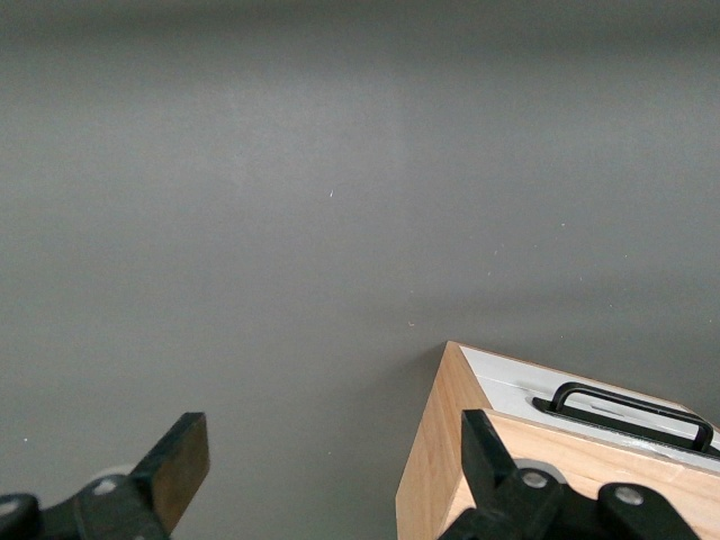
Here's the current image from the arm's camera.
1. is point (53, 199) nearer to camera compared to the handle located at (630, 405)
No
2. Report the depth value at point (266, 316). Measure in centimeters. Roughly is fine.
Roughly 60 centimeters
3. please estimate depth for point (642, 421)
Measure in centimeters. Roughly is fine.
Roughly 47 centimeters
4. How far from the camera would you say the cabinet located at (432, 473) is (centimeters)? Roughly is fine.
Roughly 49 centimeters
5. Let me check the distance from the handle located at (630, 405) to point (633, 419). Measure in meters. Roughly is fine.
Roughly 0.05 meters
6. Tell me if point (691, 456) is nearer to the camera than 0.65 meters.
Yes
